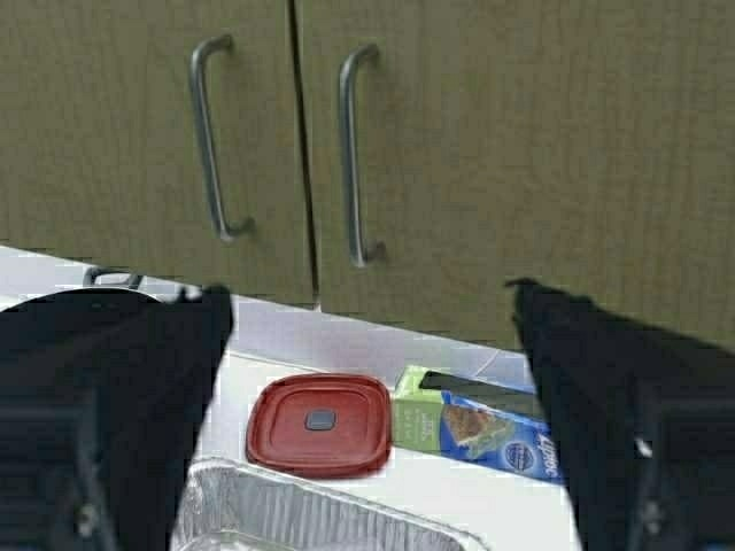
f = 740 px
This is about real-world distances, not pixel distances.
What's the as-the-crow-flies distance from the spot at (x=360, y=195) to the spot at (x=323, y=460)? approx. 434 millimetres
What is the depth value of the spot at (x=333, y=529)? approx. 624 millimetres
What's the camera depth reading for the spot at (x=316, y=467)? approx. 709 millimetres
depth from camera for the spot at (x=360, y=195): approx. 355 millimetres
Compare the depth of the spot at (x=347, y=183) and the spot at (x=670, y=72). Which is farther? the spot at (x=347, y=183)
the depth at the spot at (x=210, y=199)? approx. 363 millimetres
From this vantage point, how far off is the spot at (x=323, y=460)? approx. 720 millimetres
